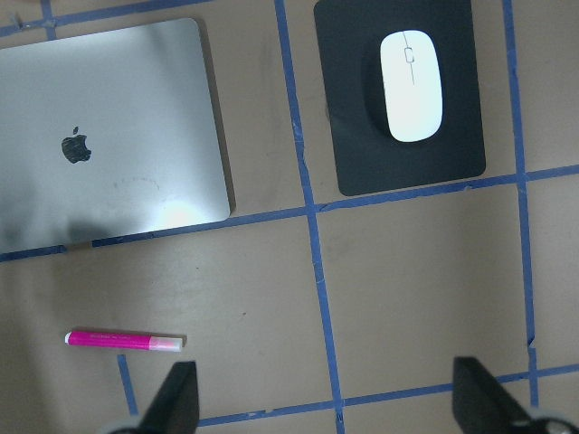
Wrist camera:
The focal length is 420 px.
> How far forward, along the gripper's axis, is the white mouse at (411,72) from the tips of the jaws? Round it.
0.28 metres along the approach axis.
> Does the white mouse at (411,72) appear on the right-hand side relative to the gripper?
yep
